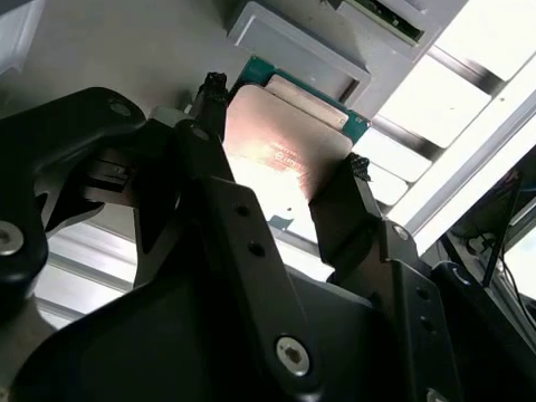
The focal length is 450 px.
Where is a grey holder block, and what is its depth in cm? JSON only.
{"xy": [260, 31], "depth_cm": 16.5}
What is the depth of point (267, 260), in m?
0.078
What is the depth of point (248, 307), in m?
0.066
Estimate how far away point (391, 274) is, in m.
0.096
